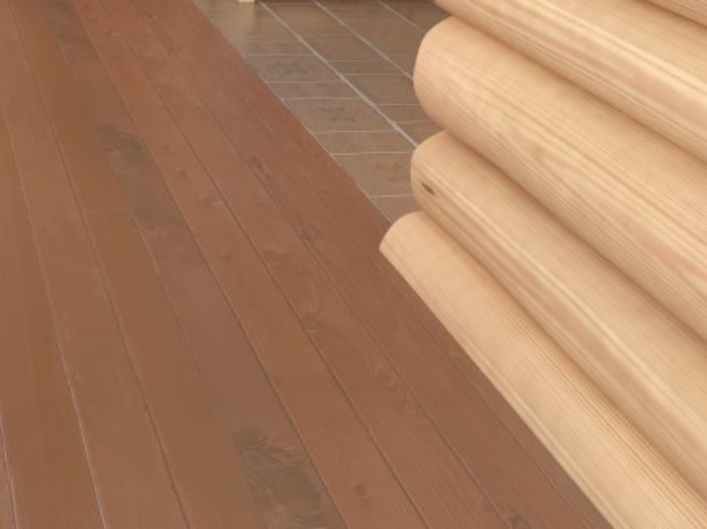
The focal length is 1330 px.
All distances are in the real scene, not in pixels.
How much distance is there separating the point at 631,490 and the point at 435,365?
88 centimetres

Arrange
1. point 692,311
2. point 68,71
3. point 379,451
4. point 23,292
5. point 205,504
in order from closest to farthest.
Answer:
point 692,311 → point 205,504 → point 379,451 → point 23,292 → point 68,71

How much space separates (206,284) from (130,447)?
104 cm

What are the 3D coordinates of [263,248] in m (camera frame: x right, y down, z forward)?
(-0.32, -0.06, 4.75)

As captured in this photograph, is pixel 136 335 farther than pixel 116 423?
Yes

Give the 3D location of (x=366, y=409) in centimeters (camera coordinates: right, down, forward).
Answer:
(3, 40, 376)

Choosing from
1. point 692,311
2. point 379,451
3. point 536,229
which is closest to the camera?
point 692,311

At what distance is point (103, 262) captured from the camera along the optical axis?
178 inches

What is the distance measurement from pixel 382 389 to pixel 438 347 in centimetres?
34

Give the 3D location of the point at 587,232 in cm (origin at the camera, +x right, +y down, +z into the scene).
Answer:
(61, -9, 349)

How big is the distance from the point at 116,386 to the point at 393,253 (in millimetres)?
1319

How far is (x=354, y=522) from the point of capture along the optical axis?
10.7 ft

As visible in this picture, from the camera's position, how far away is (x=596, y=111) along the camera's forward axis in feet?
11.8

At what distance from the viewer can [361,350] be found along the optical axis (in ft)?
13.4

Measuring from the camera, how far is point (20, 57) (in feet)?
22.3

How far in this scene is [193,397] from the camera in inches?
147

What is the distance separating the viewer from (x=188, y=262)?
15.0ft

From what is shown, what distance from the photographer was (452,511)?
10.9 ft

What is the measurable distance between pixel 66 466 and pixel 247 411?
550 mm

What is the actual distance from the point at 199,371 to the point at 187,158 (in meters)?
1.87

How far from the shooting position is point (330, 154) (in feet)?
18.9

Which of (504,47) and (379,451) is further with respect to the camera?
(504,47)

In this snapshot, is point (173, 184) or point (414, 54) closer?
point (173, 184)
